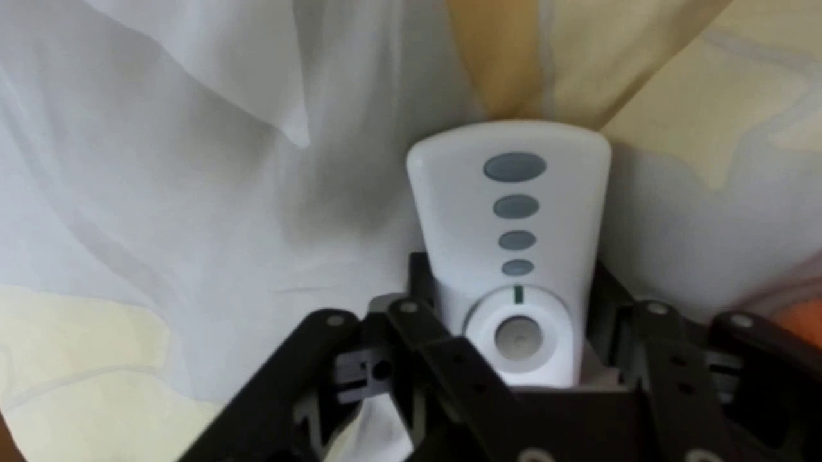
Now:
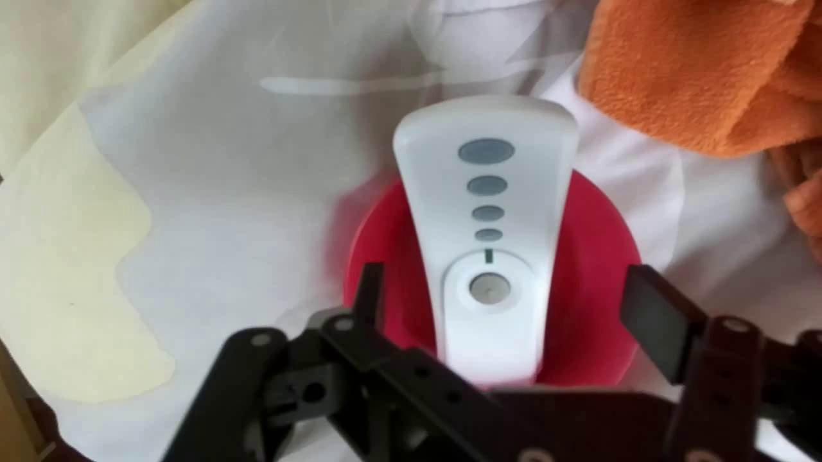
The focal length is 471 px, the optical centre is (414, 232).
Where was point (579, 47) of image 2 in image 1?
out of view
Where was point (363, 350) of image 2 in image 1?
on the gripper
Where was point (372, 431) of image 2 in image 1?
on the gripper
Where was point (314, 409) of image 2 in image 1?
on the gripper
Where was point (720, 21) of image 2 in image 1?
out of view
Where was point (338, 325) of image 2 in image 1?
on the gripper
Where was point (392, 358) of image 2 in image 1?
on the gripper
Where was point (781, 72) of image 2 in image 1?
out of view
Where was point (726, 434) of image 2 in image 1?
on the gripper
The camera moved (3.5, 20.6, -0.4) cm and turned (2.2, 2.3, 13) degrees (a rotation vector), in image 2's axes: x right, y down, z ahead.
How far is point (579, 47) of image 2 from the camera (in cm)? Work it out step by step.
In image 1: out of view, so can't triangulate
Estimated depth ≈ 19.9 cm
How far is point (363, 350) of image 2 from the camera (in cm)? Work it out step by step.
In image 1: it moves with the camera, so can't triangulate
Estimated depth ≈ 10.4 cm
